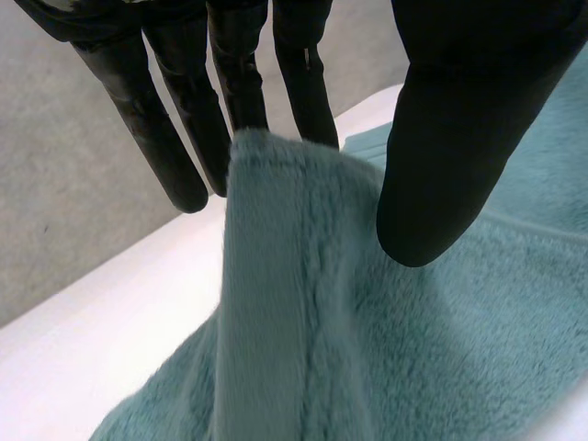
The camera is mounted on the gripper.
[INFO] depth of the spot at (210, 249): 21.8 inches.
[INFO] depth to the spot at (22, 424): 13.6 inches.
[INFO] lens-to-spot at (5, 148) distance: 21.7 inches.
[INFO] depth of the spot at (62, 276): 24.1 inches.
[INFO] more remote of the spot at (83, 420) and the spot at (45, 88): The spot at (45, 88).
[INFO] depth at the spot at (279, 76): 32.2 inches.
